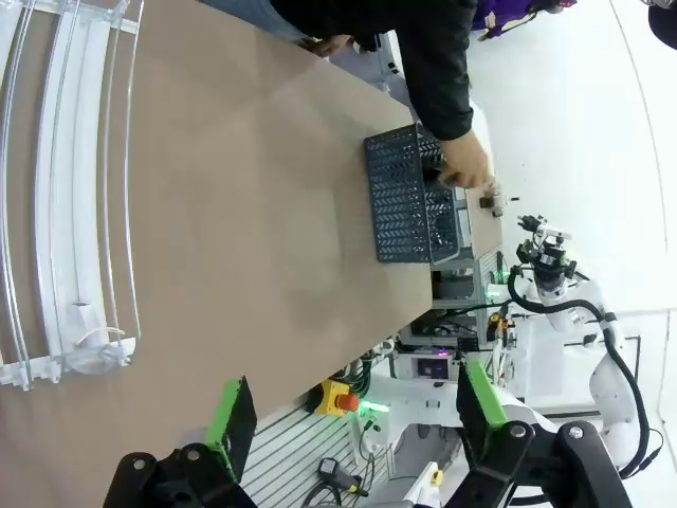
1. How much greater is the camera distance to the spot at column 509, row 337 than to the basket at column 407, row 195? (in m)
2.01
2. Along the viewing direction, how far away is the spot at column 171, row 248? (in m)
0.40
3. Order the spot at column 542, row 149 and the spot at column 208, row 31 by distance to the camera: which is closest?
spot at column 208, row 31
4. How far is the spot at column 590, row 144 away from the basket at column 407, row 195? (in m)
3.89
